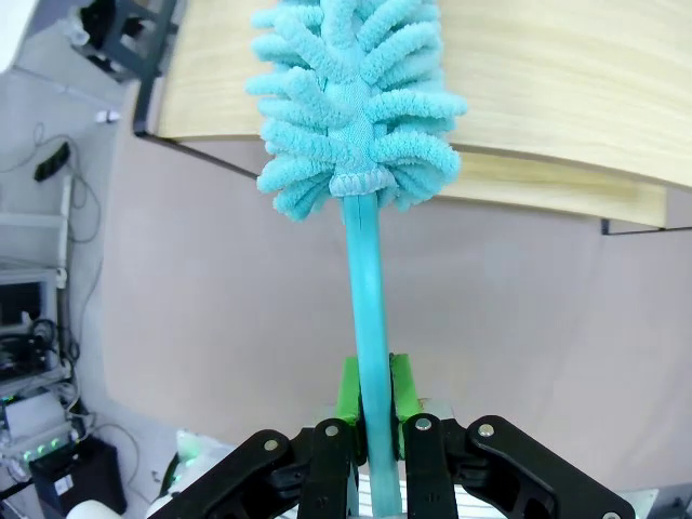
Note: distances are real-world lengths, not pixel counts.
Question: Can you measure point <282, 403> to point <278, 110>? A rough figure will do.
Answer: ~52 cm

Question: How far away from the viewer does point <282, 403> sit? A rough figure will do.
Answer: ~56 cm

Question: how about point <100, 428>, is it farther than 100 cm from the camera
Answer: yep

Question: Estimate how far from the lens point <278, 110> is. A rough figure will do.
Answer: ~11 cm

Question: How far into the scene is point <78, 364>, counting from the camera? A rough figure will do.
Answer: ~175 cm

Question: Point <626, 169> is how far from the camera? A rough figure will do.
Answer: ~15 cm

